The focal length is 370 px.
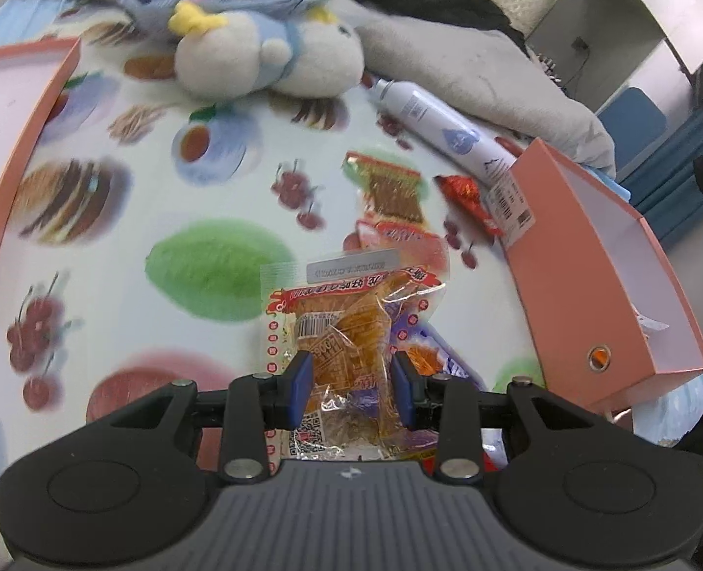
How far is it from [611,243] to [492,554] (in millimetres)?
708

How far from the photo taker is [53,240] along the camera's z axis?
190 mm

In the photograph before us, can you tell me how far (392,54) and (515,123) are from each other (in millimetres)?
286

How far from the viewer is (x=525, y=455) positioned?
0.200 ft

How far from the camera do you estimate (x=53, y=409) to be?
0.454ft

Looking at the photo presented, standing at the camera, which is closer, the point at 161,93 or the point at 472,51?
the point at 161,93

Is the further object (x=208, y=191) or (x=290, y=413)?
(x=208, y=191)

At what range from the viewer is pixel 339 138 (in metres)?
0.39

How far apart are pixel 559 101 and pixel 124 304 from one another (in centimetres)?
91.2

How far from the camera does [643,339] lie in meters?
0.23

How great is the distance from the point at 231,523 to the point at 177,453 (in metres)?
0.02

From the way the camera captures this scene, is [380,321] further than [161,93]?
No

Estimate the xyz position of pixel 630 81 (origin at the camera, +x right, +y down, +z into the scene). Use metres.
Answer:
(1.548, -1.116, 1.346)

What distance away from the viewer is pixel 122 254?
215 mm

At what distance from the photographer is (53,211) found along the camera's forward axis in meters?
0.20

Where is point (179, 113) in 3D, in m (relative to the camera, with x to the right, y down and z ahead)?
(-0.170, -0.168, 0.305)

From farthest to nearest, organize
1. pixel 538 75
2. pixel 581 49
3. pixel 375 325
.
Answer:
1. pixel 581 49
2. pixel 538 75
3. pixel 375 325

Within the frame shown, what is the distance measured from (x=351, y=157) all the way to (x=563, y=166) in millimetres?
289

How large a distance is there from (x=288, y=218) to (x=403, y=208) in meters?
0.13

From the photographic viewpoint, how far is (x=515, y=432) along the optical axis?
83mm

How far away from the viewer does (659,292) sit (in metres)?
0.46

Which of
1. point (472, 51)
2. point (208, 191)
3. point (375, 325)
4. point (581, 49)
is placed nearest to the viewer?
point (375, 325)

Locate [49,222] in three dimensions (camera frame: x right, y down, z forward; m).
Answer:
(-0.217, -0.043, 0.194)
